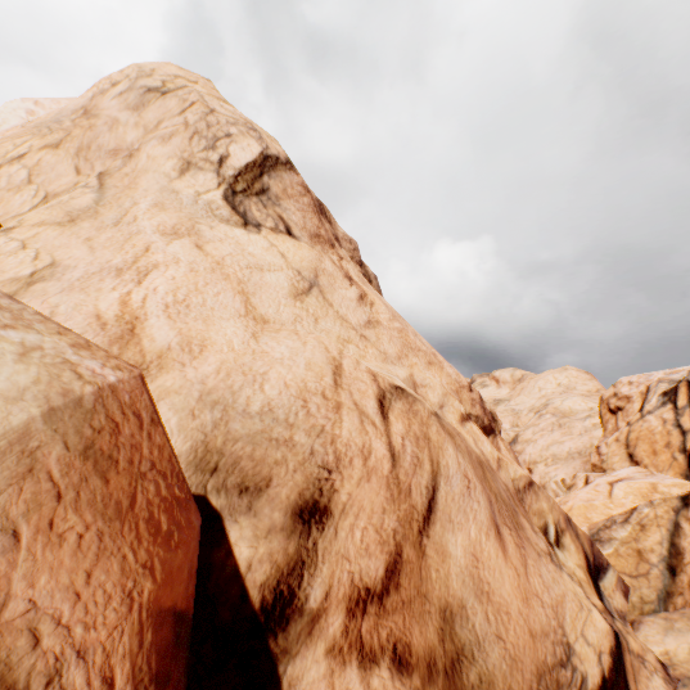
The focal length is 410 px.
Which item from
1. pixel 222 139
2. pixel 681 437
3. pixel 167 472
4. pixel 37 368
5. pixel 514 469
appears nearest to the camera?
pixel 37 368

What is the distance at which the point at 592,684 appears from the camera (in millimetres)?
5410

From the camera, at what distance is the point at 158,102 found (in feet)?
30.9

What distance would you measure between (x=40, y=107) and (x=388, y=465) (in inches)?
617

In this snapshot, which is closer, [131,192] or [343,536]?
[343,536]

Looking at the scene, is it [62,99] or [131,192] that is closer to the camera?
[131,192]

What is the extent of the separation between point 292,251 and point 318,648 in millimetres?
6278

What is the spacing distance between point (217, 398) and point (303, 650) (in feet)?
8.16

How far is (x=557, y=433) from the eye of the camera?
35652 millimetres

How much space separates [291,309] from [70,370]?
174 inches

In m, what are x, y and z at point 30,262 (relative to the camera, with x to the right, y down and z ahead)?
(-4.17, -1.10, 5.50)

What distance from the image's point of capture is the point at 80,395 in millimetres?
2476

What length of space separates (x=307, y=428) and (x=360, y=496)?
0.94 m

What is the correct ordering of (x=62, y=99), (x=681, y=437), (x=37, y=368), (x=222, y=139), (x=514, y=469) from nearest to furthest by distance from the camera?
(x=37, y=368), (x=514, y=469), (x=222, y=139), (x=62, y=99), (x=681, y=437)

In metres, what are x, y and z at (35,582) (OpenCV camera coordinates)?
(-1.53, 1.17, 2.10)

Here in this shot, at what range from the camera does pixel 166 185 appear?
764cm

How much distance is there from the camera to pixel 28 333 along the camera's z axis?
2.64 meters

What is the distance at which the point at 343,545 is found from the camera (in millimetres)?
4071

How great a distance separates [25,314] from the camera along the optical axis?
2797 millimetres

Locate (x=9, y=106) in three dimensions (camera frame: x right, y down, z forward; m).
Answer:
(-10.90, -7.78, 13.33)

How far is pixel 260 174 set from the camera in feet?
30.1

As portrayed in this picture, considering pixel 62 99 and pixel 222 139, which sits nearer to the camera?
pixel 222 139

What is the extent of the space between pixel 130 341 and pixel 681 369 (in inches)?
1384
